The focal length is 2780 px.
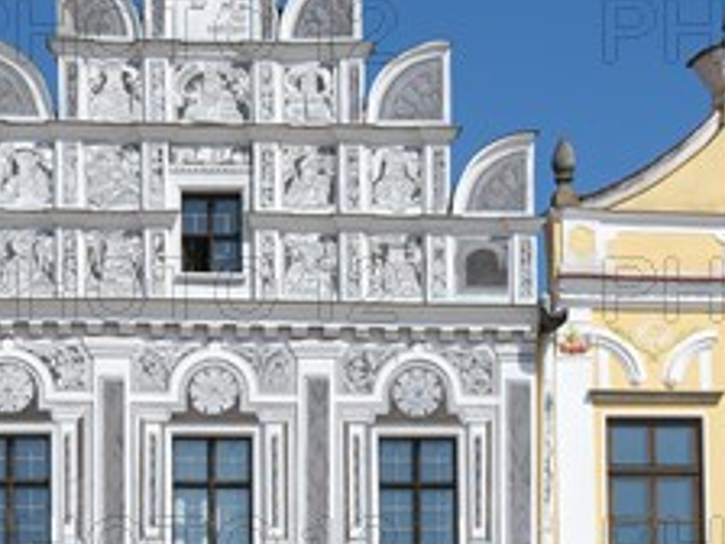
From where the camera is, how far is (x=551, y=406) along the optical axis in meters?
33.3

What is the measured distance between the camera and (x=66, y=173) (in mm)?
32754

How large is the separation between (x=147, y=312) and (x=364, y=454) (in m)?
3.05

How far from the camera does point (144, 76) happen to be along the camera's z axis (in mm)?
33109

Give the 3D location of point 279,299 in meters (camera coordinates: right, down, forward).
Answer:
(-0.97, 0.32, 32.72)

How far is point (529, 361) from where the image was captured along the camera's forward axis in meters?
33.2

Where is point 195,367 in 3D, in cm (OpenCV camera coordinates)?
(-196, 112, 3265)

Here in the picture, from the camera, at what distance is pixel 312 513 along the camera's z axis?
3254 centimetres

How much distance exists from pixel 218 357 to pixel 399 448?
7.90ft

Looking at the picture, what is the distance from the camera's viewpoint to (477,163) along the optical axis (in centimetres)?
3339

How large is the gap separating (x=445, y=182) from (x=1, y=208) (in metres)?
5.27

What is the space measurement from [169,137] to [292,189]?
1.59 meters

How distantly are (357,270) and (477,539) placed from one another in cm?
347

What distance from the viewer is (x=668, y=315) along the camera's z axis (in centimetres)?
3383

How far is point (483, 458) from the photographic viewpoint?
32.9m

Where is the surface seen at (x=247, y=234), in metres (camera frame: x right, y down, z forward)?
(-1.36, -0.44, 33.01)

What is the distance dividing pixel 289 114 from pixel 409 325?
291 centimetres

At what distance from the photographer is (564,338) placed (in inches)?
1316
